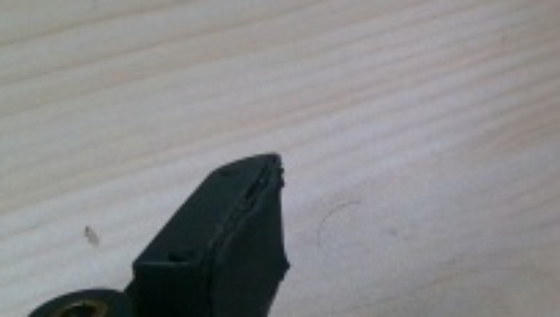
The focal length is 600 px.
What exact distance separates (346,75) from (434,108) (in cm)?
2.6

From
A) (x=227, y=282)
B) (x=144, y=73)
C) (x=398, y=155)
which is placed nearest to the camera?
(x=227, y=282)

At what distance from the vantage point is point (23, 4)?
19.0 cm

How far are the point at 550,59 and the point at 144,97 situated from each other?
0.113m

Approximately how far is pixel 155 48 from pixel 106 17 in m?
0.019

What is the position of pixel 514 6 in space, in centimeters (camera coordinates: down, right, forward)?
(-4.7, 7.2, 17.4)

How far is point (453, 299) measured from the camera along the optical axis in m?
0.130

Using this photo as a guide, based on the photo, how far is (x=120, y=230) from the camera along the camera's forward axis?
148mm

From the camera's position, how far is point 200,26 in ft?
0.591

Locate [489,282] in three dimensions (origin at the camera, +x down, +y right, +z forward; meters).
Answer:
(0.029, 0.048, 0.131)

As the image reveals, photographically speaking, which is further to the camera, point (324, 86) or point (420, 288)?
point (324, 86)

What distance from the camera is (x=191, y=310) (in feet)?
0.234

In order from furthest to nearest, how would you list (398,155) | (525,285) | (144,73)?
(144,73) > (398,155) > (525,285)

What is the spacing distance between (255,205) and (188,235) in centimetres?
1.3

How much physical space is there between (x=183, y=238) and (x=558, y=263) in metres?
0.095

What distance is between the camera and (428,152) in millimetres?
150

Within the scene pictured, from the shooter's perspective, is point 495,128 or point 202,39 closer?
point 495,128

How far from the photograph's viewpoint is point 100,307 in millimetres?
72

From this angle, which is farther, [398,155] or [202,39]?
[202,39]

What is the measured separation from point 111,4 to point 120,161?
0.181ft

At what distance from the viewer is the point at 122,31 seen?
182 millimetres

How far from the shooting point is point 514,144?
0.149 meters

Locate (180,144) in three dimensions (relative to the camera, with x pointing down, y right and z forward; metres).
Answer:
(-0.003, -0.024, 0.159)
